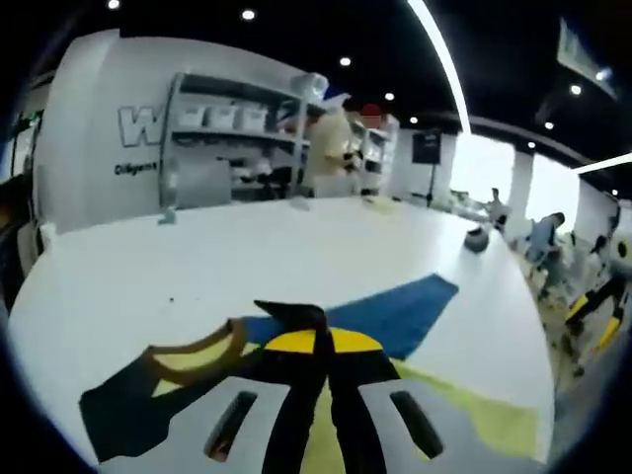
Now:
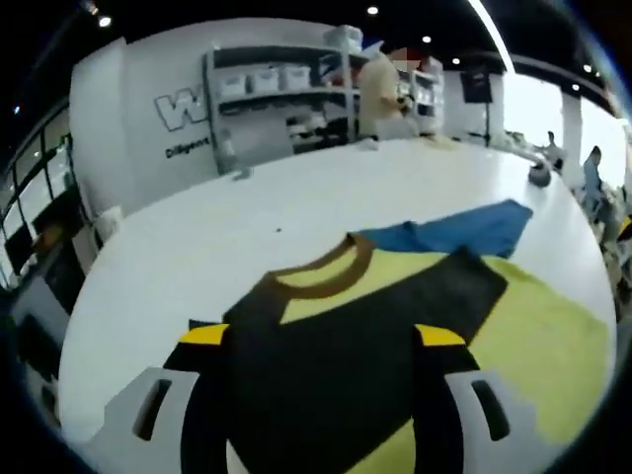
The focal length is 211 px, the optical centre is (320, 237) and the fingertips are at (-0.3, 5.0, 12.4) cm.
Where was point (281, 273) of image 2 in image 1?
[160, 350]
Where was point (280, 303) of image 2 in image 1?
[152, 382]
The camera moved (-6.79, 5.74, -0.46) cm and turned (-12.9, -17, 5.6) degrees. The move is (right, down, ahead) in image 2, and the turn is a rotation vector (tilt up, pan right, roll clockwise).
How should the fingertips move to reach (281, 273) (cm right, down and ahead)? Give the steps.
In image 1: (160, 350)
Lens distortion: too large to triangulate
Depth ≈ 23.5 cm
Right of the camera = (x - centre x) × depth / focal length = (281 - 320) × 23.5 / 211 = -4.3 cm
Down from the camera = (y - centre y) × depth / focal length = (273 - 237) × 23.5 / 211 = 4.0 cm
From the fingertips = (right, down, depth) - fingertips = (-4.3, 4.0, 23.5) - (-0.3, 5.0, 12.4) = (-4.0, -1.0, 11.1) cm
Between the fingers? no
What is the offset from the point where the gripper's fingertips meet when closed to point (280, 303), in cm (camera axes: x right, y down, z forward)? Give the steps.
In image 1: (152, 382)
Lens distortion: too large to triangulate
Depth ≈ 19.6 cm
Right of the camera ≈ -3.8 cm
Down from the camera ≈ 6.5 cm
From the fingertips = (right, down, depth) - fingertips = (-3.8, 6.5, 19.6) - (-0.3, 5.0, 12.4) = (-3.5, 1.5, 7.2) cm
Between the fingers? no
